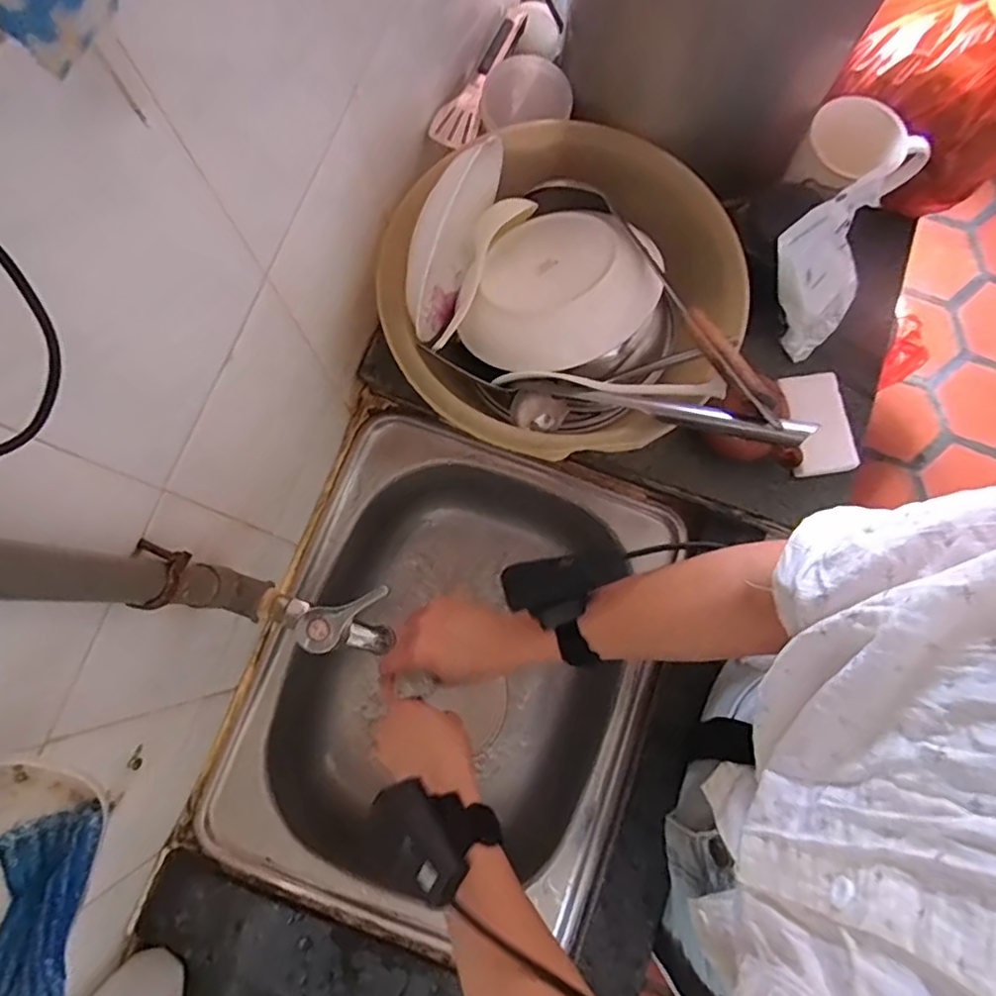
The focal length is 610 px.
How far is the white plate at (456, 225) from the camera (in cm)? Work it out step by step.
Edges: (492, 135), (417, 338)
Real size ≈ 19.8 cm
Size in pixels = √((492 - 417)² + (338 - 135)²) = 216 px
Distance from the camera = focal length × real size / size in pixels = 610 × 19.8 / 216 = 55.9 cm
